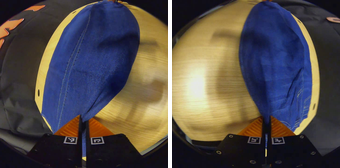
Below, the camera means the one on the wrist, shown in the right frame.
Depth reading at the spot at (203,66)? 7.5 cm.
Which of the spot at (222,71) and the spot at (313,88) is at the front, depth-wise? The spot at (222,71).
Which one is farther, camera-wise: the spot at (286,76) or the tabletop near (209,77)? The spot at (286,76).
